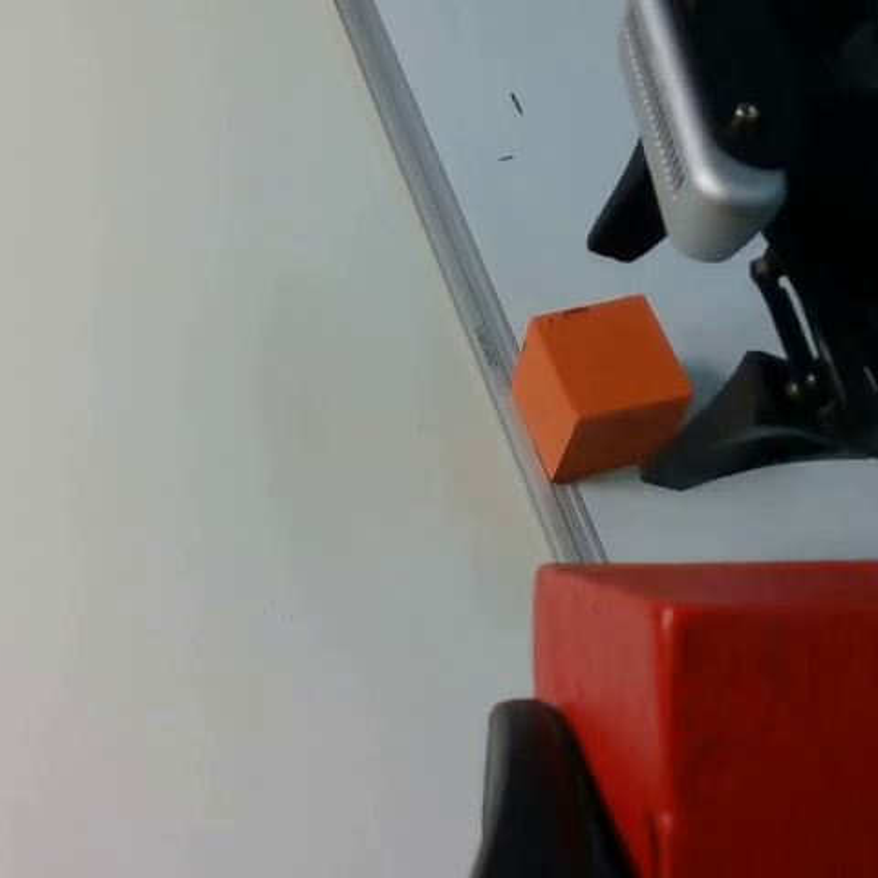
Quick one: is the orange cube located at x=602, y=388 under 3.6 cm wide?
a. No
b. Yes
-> a
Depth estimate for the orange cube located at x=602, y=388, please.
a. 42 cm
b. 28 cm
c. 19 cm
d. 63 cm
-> a
